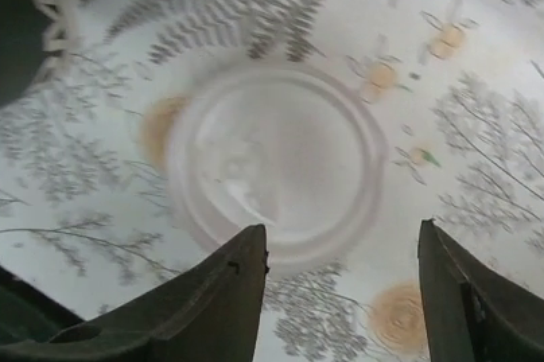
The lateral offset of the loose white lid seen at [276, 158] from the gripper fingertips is 3.0cm left.
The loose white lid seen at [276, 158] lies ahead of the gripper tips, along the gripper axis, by 7.2cm.
